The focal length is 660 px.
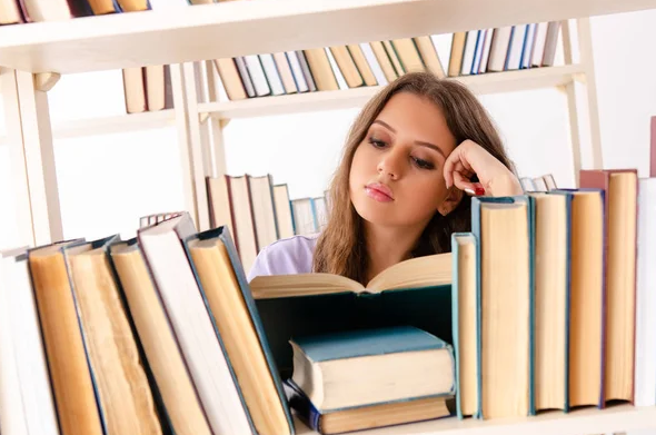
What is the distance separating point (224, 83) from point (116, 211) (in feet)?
3.53

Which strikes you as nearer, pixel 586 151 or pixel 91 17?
pixel 91 17

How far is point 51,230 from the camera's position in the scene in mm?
893

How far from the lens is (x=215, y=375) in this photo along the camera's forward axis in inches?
24.1

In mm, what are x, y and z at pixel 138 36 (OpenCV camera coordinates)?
(-210, -201, 727)

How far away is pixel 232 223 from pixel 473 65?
883 millimetres

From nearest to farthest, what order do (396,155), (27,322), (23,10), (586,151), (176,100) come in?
(27,322)
(23,10)
(396,155)
(176,100)
(586,151)

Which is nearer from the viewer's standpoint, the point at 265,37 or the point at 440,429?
the point at 440,429

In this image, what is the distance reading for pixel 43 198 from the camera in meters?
0.89

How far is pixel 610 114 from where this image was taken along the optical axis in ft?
8.88

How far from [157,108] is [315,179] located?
876 mm

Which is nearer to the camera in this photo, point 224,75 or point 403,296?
point 403,296

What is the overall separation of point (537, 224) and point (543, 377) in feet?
0.48

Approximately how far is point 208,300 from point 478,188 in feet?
2.50

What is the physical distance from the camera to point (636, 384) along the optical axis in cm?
62

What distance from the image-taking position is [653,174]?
2.21ft

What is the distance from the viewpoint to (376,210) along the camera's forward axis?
131cm

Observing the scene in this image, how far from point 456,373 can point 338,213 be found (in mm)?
984

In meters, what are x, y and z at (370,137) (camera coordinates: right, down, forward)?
(0.09, -0.17, 1.37)

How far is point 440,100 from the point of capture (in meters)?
1.39

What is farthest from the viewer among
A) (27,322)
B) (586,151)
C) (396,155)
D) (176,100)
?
(586,151)

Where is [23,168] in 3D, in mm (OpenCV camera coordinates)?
(-408, -66, 881)

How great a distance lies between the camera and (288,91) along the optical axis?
203 centimetres
